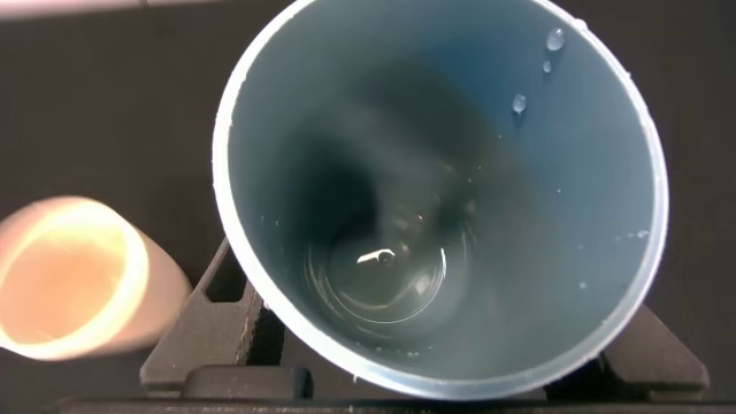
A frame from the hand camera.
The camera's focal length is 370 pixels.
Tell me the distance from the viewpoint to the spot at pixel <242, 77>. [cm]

6.4 cm

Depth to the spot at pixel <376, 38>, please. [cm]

8.3 cm

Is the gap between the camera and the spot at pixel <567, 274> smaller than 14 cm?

yes

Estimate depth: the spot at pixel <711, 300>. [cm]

30.0 cm

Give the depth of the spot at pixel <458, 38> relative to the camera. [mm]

84 mm

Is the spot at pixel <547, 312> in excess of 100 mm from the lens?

no

